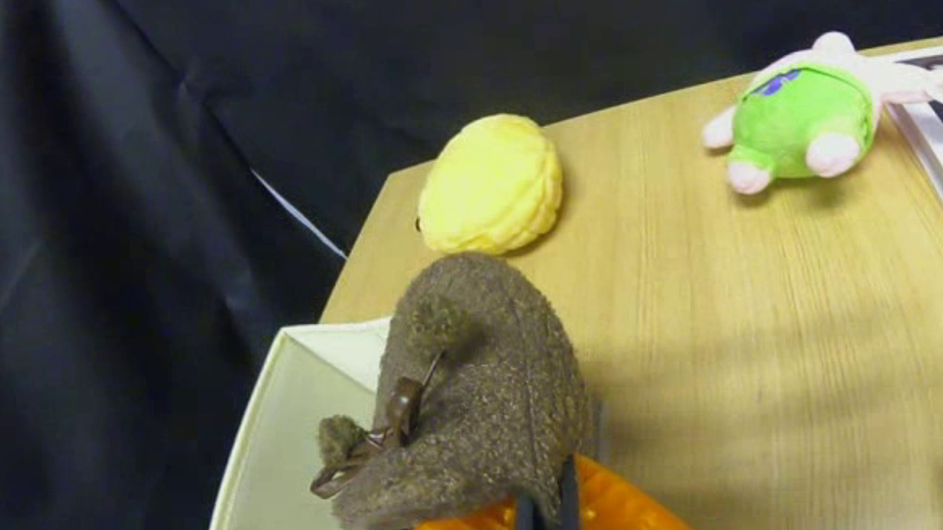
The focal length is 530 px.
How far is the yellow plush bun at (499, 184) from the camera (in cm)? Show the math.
Actual size ≈ 13.9 cm
Endpoints: (423, 184), (561, 184)
Apparent size = 561 - 423 = 138 px
Depth = focal length · actual size / apparent size = 530 · 13.9 / 138 = 53.4 cm
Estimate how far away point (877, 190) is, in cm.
40.7
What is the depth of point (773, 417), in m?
0.32
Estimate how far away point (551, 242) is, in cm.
54.5
